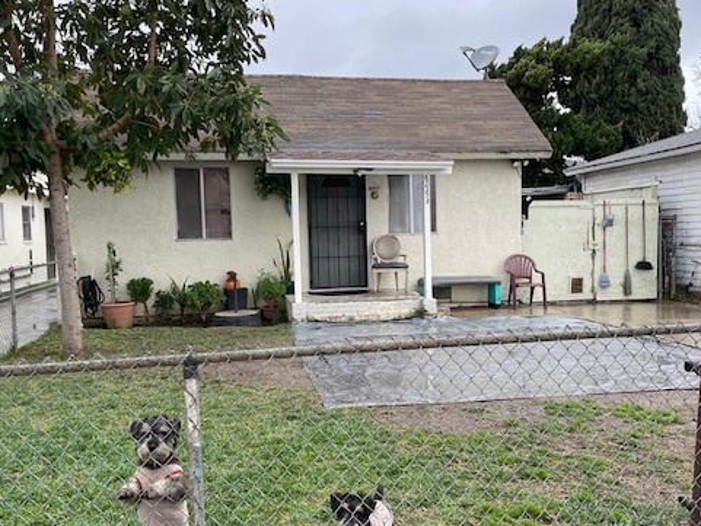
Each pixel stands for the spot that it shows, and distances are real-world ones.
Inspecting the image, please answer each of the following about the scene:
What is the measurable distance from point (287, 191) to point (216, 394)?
5893mm

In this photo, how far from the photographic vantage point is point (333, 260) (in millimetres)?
11801

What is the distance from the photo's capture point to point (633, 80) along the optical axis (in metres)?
22.7

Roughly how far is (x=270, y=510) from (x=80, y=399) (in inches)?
121

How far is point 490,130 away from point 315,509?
10.5 metres

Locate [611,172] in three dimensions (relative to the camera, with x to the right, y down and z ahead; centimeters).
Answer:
(660, -228, 1642)

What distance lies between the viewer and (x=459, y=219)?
12.2 m

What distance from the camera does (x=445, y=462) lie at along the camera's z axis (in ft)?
13.0

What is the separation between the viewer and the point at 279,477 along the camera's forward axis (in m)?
3.77

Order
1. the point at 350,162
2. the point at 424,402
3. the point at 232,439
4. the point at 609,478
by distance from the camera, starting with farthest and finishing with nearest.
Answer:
the point at 350,162 → the point at 424,402 → the point at 232,439 → the point at 609,478

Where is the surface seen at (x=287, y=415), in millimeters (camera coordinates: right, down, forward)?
(-484, 1186, 5058)

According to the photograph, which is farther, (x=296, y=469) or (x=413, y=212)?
(x=413, y=212)

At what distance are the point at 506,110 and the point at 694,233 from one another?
4541 millimetres

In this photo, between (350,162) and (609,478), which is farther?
(350,162)

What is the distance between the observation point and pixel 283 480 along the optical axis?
3.72 metres

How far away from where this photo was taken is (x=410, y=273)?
39.1 ft

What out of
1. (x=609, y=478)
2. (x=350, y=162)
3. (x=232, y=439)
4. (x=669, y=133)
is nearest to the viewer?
(x=609, y=478)

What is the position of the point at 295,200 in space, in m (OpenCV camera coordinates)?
(-0.86, -0.97, 10.25)

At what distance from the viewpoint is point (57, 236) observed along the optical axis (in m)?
7.86

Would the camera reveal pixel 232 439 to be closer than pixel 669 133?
Yes

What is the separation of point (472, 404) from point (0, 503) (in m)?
3.41

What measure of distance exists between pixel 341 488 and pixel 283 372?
131 inches

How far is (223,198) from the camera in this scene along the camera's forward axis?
11.4 metres
